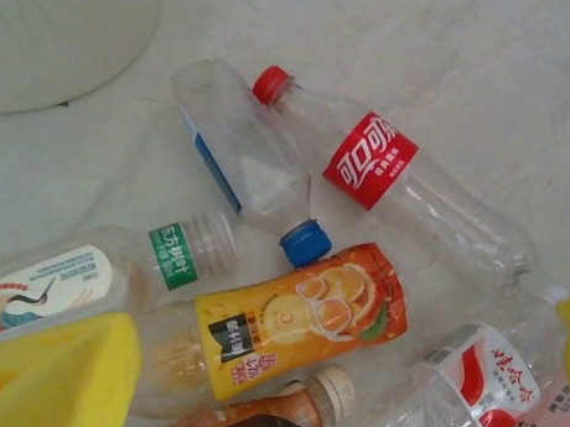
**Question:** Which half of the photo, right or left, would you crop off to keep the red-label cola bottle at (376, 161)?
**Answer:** left

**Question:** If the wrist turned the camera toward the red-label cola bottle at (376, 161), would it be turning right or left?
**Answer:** right

